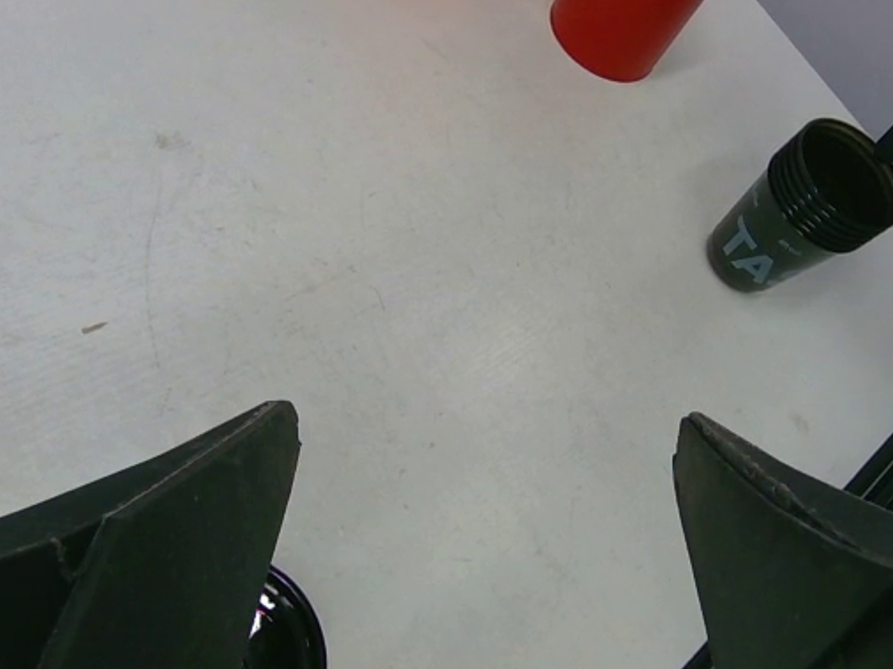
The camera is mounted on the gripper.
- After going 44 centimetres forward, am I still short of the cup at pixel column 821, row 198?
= No.
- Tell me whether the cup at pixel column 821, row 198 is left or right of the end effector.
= right
